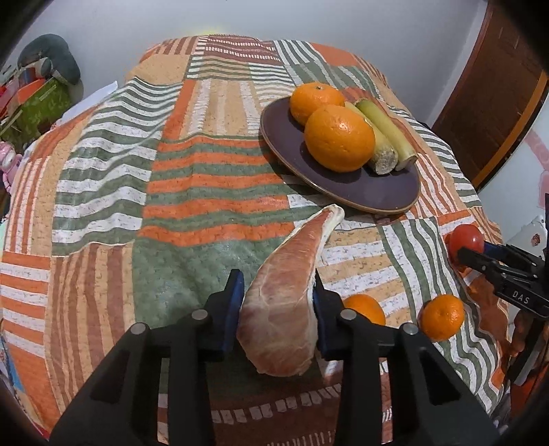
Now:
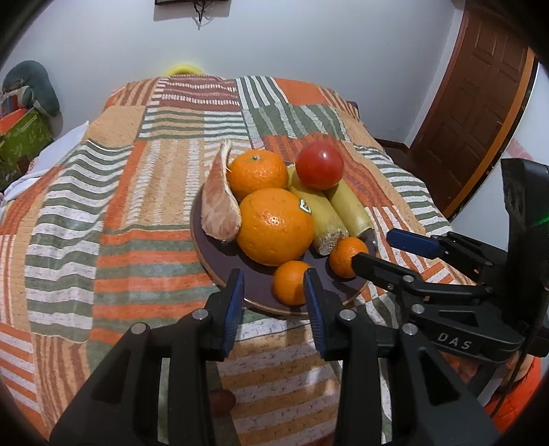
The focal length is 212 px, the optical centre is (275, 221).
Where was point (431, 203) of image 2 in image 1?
[456, 163]
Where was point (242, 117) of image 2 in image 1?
[285, 70]
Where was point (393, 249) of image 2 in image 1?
[429, 185]
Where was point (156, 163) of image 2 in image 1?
[211, 94]
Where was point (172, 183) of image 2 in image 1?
[230, 109]
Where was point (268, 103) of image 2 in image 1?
[307, 61]
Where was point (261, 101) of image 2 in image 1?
[300, 59]
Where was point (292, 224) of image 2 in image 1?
[361, 129]
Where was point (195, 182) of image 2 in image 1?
[253, 109]
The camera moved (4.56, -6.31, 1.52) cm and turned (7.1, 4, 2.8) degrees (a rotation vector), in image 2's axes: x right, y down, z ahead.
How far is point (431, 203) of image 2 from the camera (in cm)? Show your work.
Match in image 1: (456, 163)
Lens distortion: too large to triangulate
Depth ~ 33.4 cm
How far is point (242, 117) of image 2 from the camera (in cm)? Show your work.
Match in image 1: (285, 70)
Lens distortion: too large to triangulate
Depth ~ 38.3 cm
